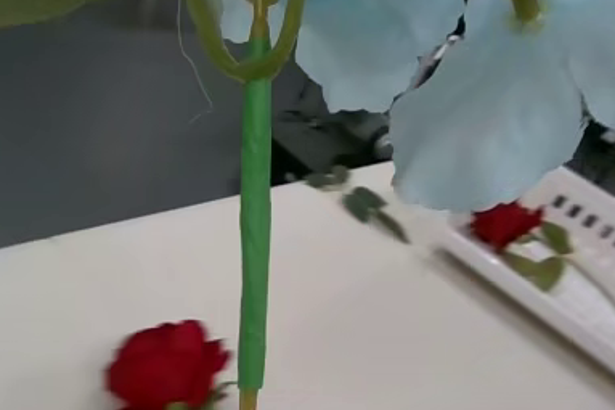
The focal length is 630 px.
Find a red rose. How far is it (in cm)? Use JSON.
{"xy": [505, 225], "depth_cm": 80.3}
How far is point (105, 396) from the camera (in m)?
0.436
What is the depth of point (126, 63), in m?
3.166
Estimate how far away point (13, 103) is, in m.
2.471
